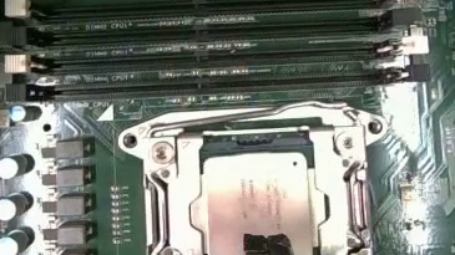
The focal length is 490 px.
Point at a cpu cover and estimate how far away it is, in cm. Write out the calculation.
Pixel: (253, 134)
Endpoints: (144, 207), (369, 199)
Span in the image = √((369 - 144)² + (207 - 199)²) = 225 px
Actual span ≈ 8.3 cm
Depth = focal length · actual span / span in the image = 490 · 8.3 / 225 = 18.1 cm
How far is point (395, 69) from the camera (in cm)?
18.4
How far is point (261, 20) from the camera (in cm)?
19.3
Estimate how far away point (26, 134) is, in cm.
18.8
